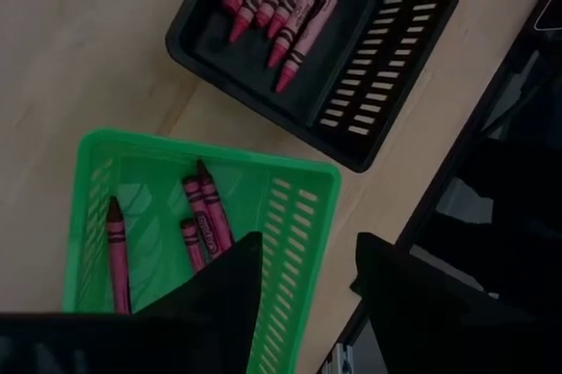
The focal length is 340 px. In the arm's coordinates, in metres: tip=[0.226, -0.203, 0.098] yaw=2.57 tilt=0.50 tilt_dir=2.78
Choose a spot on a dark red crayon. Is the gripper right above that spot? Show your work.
Dark red crayon: pixel (208, 187)
Going straight down, the gripper lands at: (216, 185)
Offset right in the image: about -0.006 m
Offset up in the image: about 0.001 m
Image right, in the arm's axes = (cos(yaw), sin(yaw)) = (cos(2.57), sin(2.57)) = (-0.841, 0.541)
Image up, in the arm's axes = (-sin(yaw), cos(yaw)) = (-0.541, -0.841)
Move = offset right * image right + offset up * image up = -0.006 * (-0.841, 0.541) + 0.001 * (-0.541, -0.841) = (0.005, -0.004) m
Target = tip + move = (0.226, -0.203) + (0.005, -0.004) = (0.231, -0.207) m
Length of the move = sqrt(0.005^2 + (-0.004)^2) = 0.006 m
Lined up (within 0.02 m)? 0.006 < 0.02, so yes
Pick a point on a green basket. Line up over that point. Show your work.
Green basket: pixel (277, 190)
Going straight down, the gripper lands at: (216, 185)
Offset right in the image: about 0.034 m
Offset up in the image: about -0.004 m
Image right, in the arm's axes = (cos(yaw), sin(yaw)) = (cos(2.57), sin(2.57)) = (-0.841, 0.541)
Image up, in the arm's axes = (-sin(yaw), cos(yaw)) = (-0.541, -0.841)
Move = offset right * image right + offset up * image up = 0.034 * (-0.841, 0.541) + (-0.004) * (-0.541, -0.841) = (-0.026, 0.022) m
Target = tip + move = (0.226, -0.203) + (-0.026, 0.022) = (0.200, -0.181) m
Length of the move = sqrt((-0.026)^2 + 0.022^2) = 0.034 m
Lined up already (within 0.02 m)? 0.034 >= 0.02, so no
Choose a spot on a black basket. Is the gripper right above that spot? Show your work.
Black basket: pixel (337, 105)
Going straight down, the gripper lands at: (216, 185)
Offset right in the image: about 0.071 m
Offset up in the image: about 0.045 m
Image right, in the arm's axes = (cos(yaw), sin(yaw)) = (cos(2.57), sin(2.57)) = (-0.841, 0.541)
Image up, in the arm's axes = (-sin(yaw), cos(yaw)) = (-0.541, -0.841)
Move = offset right * image right + offset up * image up = 0.071 * (-0.841, 0.541) + 0.045 * (-0.541, -0.841) = (-0.084, 0.001) m
Target = tip + move = (0.226, -0.203) + (-0.084, 0.001) = (0.142, -0.202) m
Length of the move = sqrt((-0.084)^2 + 0.001^2) = 0.084 m
Lined up (within 0.02 m)? 0.084 >= 0.02, so no
